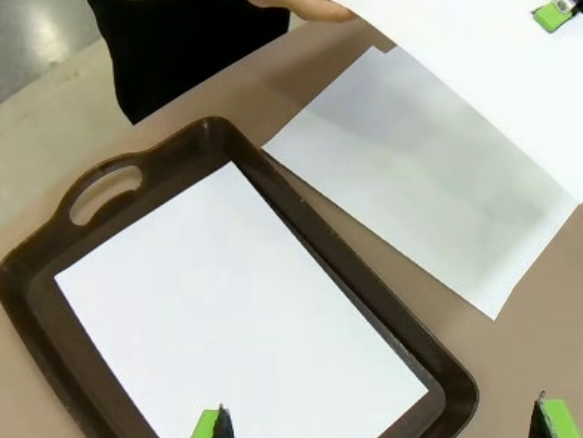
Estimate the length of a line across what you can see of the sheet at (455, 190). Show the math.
True size ≈ 30.2 cm
Edge pixels: (323, 92), (540, 254)
Apparent size = √((540 - 323)² + (254 - 92)²) = 271 px
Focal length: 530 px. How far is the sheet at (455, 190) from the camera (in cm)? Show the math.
Distance from the camera = focal length · true size / apparent size = 530 · 30.2 / 271 = 59.1 cm
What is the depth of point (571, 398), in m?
0.507
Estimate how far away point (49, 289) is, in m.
0.438
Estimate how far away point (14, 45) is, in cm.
154.8
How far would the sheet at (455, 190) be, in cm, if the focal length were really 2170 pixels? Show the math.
Distance from the camera = focal length · true size / apparent size = 2170 · 30.2 / 271 = 241.8 cm
